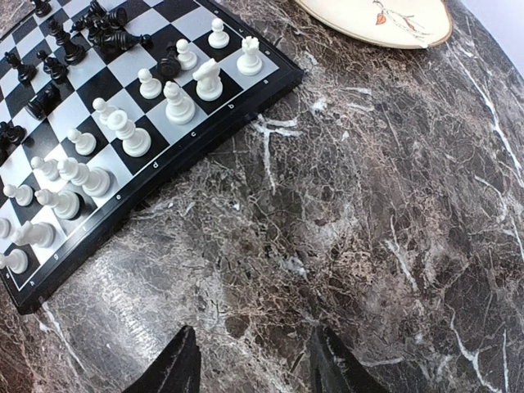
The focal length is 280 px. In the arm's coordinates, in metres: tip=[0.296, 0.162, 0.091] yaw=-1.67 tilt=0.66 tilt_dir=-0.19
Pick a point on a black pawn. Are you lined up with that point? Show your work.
Black pawn: pixel (75, 52)
Going straight down, the gripper lands at: (247, 304)
Error right in the image ≈ -0.144 m
Error up in the image ≈ 0.185 m
Image right, in the arm's axes = (cos(yaw), sin(yaw)) = (cos(-1.67), sin(-1.67)) = (-0.099, -0.995)
Image up, in the arm's axes = (-sin(yaw), cos(yaw)) = (0.995, -0.099)
Move = error right × image right + error up × image up = -0.144 × (-0.099, -0.995) + 0.185 × (0.995, -0.099) = (0.198, 0.125) m
New position = tip + move = (0.296, 0.162) + (0.198, 0.125) = (0.494, 0.287) m
Distance to move = √(0.198² + 0.125²) = 0.234 m
Lined up (within 0.02 m)? 0.234 ≥ 0.02, so no
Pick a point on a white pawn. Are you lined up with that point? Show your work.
White pawn: pixel (84, 142)
Going straight down, the gripper lands at: (247, 304)
Error right in the image ≈ -0.112 m
Error up in the image ≈ 0.101 m
Image right, in the arm's axes = (cos(yaw), sin(yaw)) = (cos(-1.67), sin(-1.67)) = (-0.099, -0.995)
Image up, in the arm's axes = (-sin(yaw), cos(yaw)) = (0.995, -0.099)
Move = error right × image right + error up × image up = -0.112 × (-0.099, -0.995) + 0.101 × (0.995, -0.099) = (0.112, 0.101) m
New position = tip + move = (0.296, 0.162) + (0.112, 0.101) = (0.408, 0.263) m
Distance to move = √(0.112² + 0.101²) = 0.151 m
Lined up (within 0.02 m)? 0.151 ≥ 0.02, so no
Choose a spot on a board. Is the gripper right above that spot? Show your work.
Board: pixel (104, 75)
Going straight down, the gripper lands at: (247, 304)
Error right in the image ≈ -0.114 m
Error up in the image ≈ 0.163 m
Image right, in the arm's axes = (cos(yaw), sin(yaw)) = (cos(-1.67), sin(-1.67)) = (-0.099, -0.995)
Image up, in the arm's axes = (-sin(yaw), cos(yaw)) = (0.995, -0.099)
Move = error right × image right + error up × image up = -0.114 × (-0.099, -0.995) + 0.163 × (0.995, -0.099) = (0.173, 0.097) m
New position = tip + move = (0.296, 0.162) + (0.173, 0.097) = (0.469, 0.259) m
Distance to move = √(0.173² + 0.097²) = 0.198 m
Lined up (within 0.02 m)? 0.198 ≥ 0.02, so no
